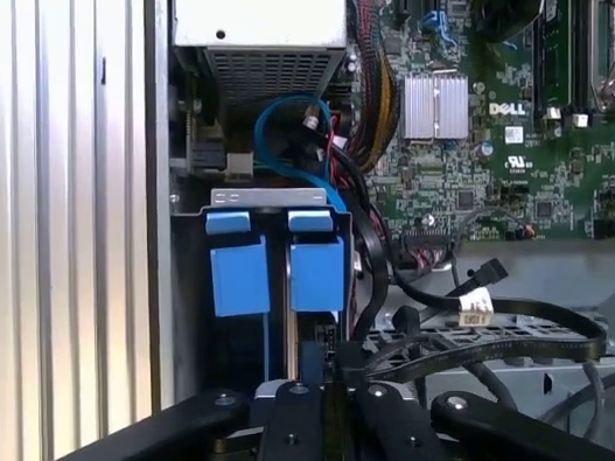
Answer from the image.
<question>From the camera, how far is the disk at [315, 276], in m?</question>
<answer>approximately 0.178 m</answer>
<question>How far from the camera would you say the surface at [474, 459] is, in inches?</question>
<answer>approximately 4.0 in</answer>
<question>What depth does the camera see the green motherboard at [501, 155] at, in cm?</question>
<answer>approximately 32.5 cm</answer>
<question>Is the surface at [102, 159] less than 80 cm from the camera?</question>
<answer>yes</answer>
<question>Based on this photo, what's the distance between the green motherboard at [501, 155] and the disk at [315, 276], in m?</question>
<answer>approximately 0.209 m</answer>
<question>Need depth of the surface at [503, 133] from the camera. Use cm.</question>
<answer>approximately 32.4 cm</answer>
